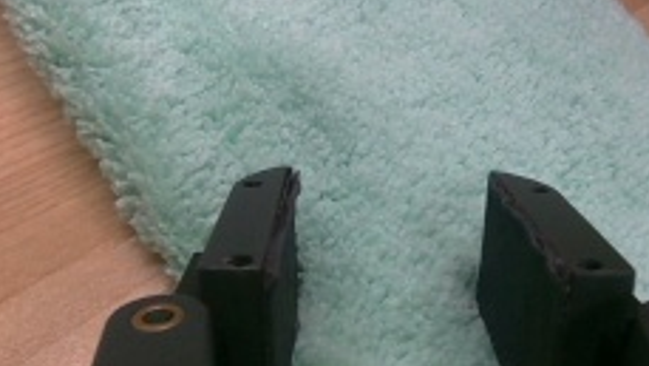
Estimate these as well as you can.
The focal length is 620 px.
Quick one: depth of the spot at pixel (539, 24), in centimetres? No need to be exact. About 15 centimetres from the camera.
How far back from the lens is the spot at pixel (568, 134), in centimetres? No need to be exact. It's about 13 centimetres away.
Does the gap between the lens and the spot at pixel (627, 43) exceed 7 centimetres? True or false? true
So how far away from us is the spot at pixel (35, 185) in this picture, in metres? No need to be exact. That's 0.12 metres.
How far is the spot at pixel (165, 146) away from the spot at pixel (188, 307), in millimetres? 42 millimetres
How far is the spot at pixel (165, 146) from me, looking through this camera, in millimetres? 106 millimetres from the camera.
